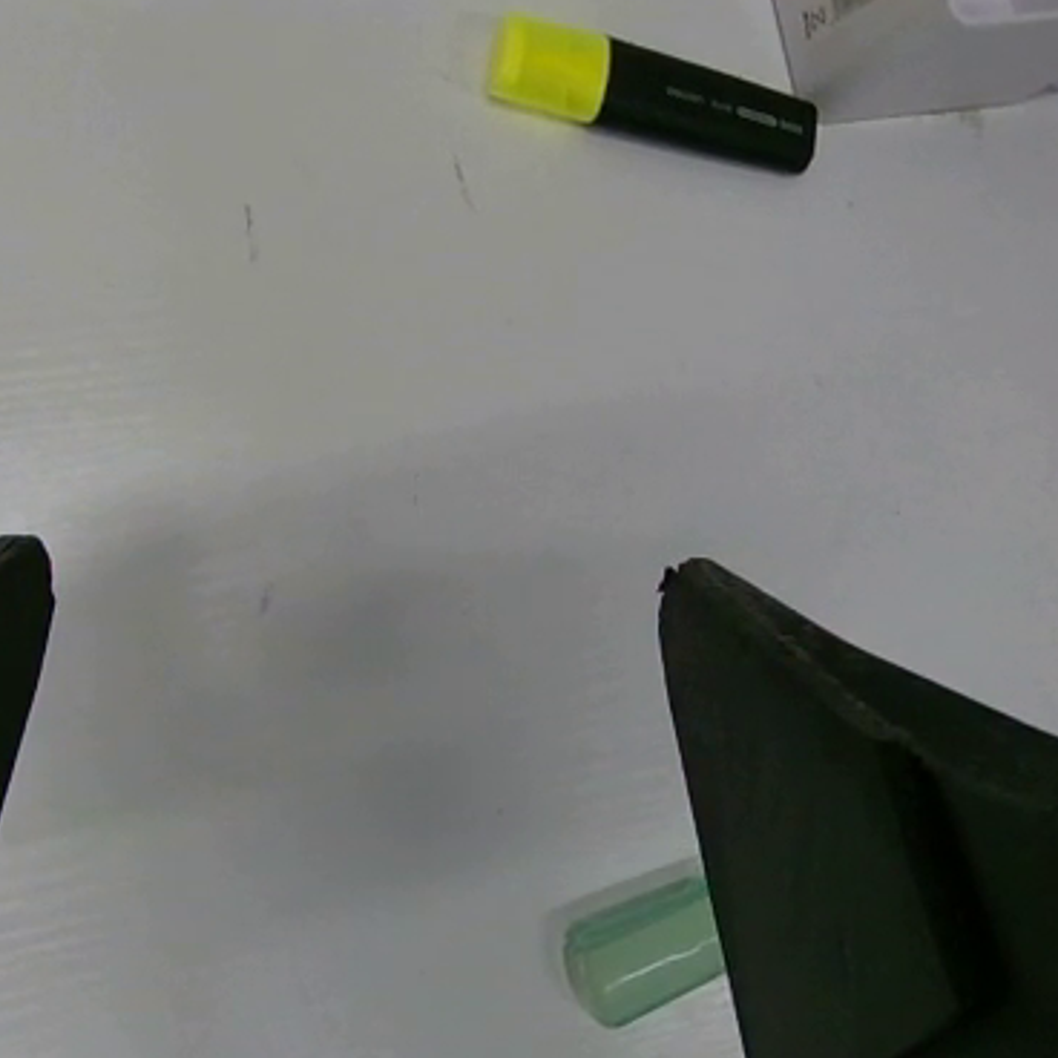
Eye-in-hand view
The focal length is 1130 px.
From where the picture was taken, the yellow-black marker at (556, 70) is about 33 cm away.
